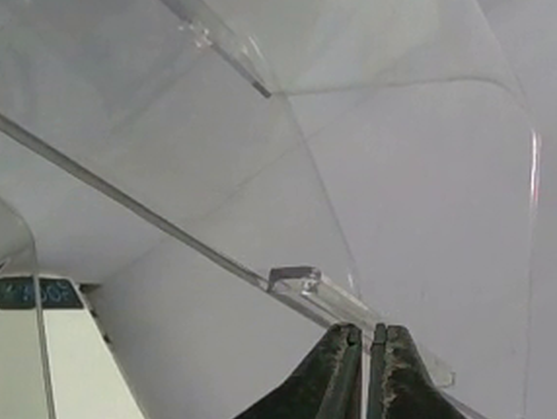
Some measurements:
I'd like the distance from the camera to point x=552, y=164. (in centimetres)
66.7 cm
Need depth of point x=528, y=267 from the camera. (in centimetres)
65.9 cm
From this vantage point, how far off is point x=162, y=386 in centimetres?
79.2 cm
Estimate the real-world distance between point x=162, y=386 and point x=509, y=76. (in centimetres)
45.7 cm
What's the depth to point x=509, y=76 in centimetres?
68.1 cm
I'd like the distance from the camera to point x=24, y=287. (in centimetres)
69.6 cm
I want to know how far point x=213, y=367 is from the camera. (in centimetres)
77.5 cm
